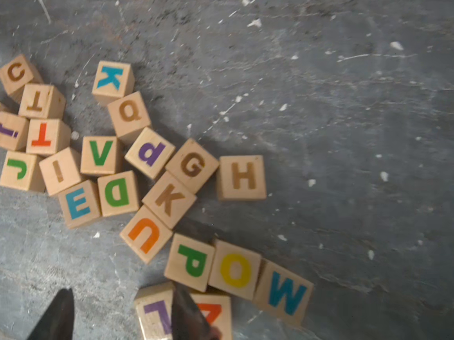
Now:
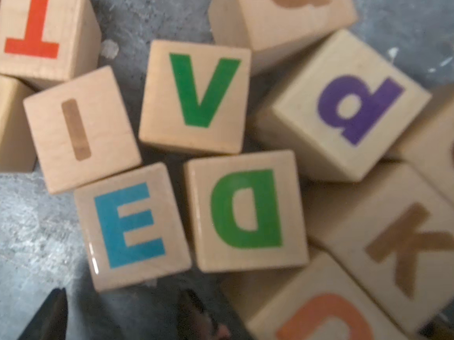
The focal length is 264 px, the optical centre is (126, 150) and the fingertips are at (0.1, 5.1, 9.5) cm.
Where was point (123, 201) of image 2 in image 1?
[75, 195]
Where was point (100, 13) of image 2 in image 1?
[70, 121]
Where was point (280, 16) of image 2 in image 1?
[125, 124]
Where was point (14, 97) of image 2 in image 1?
[35, 161]
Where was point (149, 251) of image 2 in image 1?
[85, 211]
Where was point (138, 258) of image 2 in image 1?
[81, 214]
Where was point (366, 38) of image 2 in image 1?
[177, 122]
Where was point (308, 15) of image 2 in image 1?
[134, 123]
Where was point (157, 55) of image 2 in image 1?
[85, 141]
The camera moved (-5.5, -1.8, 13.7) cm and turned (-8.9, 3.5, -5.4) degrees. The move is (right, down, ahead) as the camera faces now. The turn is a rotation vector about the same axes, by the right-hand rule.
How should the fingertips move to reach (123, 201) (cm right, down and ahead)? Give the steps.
In image 1: (75, 195)
Lens distortion: small
Without the rotation = (75, 195) rotated by (8.9, -3.5, 5.4) degrees = (57, 148)
Disparity in x = 57 − 123 = -66 px
Pixels from centre = 57 − 126 = -69 px
Depth = (focal length × move right − pixels from centre × move ahead) ÷ disparity = (264 × (-5.5) − (-69) × 13.7) ÷ (-66) = (-1452 − (-945.3)) ÷ (-66) = -506.7 ÷ (-66) = 7.7 cm
Right of the camera = (x − centre x) × depth ÷ focal length = (123 − 126) × 7.7 ÷ 264 = -0.1 cm
Down from the camera = (y − centre y) × depth ÷ focal length = (201 − 150) × 7.7 ÷ 264 = 1.5 cm
Offset = (right, down, depth) − fingertips = (-0.1, 1.5, 7.7) − (0.1, 5.1, 9.5) = (-0.2, -3.6, -1.8) cm
Would the fingertips close on that exact spot? no
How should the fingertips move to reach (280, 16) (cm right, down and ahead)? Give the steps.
In image 1: (125, 124)
Lens distortion: small
Without the rotation = (125, 124) rotated by (8.9, -3.5, 5.4) degrees = (113, 81)
Disparity in x = 113 − 280 = -167 px
Pixels from centre = 113 − 126 = -13 px
Depth = (focal length × move right − pixels from centre × move ahead) ÷ disparity = (264 × (-5.5) − (-13) × 13.7) ÷ (-167) = (-1452 − (-178.1)) ÷ (-167) = -1273.9 ÷ (-167) = 7.6 cm
Right of the camera ≈ 4.5 cm
Down from the camera ≈ -3.6 cm
Offset = (right, down, depth) − fingertips = (4.5, -3.6, 7.6) − (0.1, 5.1, 9.5) = (4.4, -8.7, -1.9) cm
Would the fingertips close on that exact spot? no
